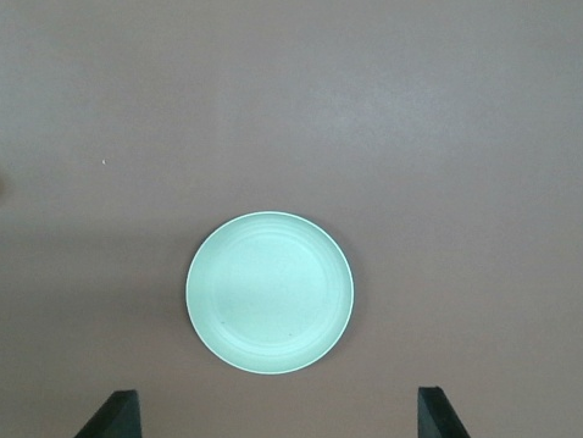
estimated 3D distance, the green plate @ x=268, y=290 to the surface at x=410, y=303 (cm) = 20
